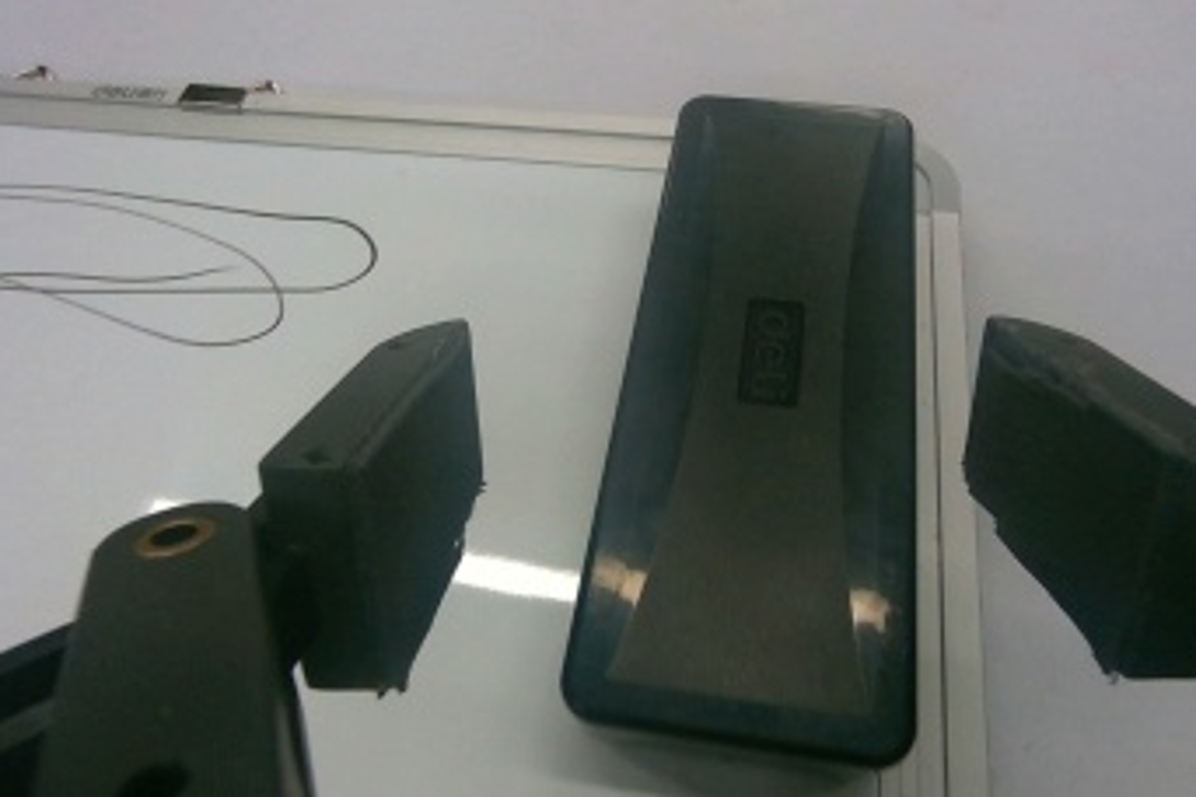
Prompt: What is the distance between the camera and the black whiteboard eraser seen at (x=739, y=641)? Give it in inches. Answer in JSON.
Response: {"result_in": 4.3}

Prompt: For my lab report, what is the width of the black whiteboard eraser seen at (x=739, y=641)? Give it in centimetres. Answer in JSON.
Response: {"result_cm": 4.9}

